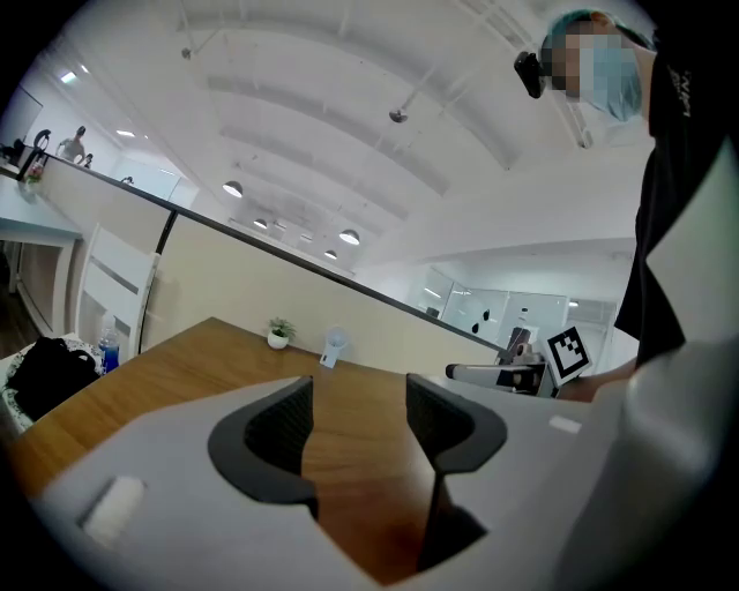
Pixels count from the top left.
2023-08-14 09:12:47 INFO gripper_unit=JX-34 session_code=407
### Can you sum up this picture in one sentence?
A gripper's dark fingertips reach over a wooden table with a small potted plant on it, while a person in a face mask stands to the right in a bright white room.

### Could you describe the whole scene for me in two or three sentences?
A gripper with black, ribbed fingers is held over a brown wooden table, where a little plant in a white pot and a pale blue cup-like object sit near the far edge. To the left are a white chair, a dark cloth item and a bottle with blue on it, and to the right stands a person in dark clothes and a face mask, near a device carrying a black-and-white square marker. Behind a low partition is a large white room with hanging lamps and glass panels.

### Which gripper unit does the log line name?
JX-34

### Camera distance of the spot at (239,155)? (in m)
The depth is 3.21m.

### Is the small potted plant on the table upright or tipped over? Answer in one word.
Upright

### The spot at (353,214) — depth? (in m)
Around 4.86m.

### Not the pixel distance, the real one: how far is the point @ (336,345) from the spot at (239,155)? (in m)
Estimated: 5.66m.

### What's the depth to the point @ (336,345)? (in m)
The depth is 0.51m.

